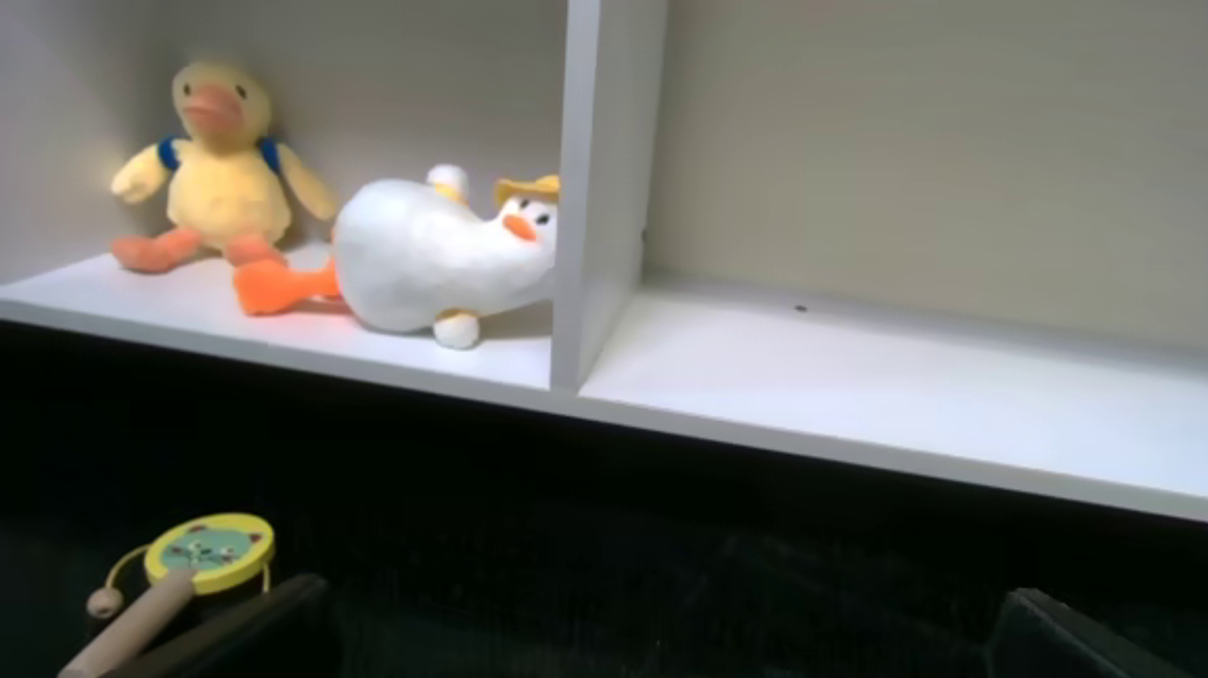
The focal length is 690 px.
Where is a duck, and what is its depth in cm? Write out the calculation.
Pixel: (225, 166)
Edge pixels: (224, 65), (224, 254)
Apparent span = 254 - 65 = 189 px
True span: about 10.8 cm
Distance from the camera = focal length * true span / apparent span = 690 * 10.8 / 189 = 39.4 cm
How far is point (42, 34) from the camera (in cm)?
35.4
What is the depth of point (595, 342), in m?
0.34
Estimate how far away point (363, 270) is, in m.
0.34
